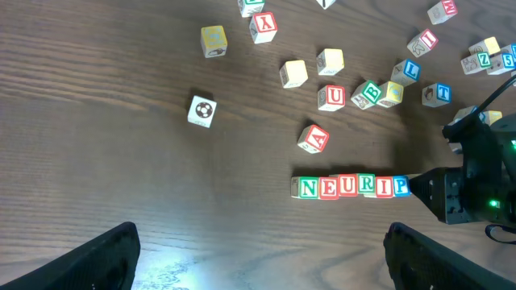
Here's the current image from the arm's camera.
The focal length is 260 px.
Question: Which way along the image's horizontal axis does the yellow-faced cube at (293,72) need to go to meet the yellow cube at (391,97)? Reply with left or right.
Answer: right

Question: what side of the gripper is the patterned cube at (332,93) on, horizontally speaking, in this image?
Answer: right

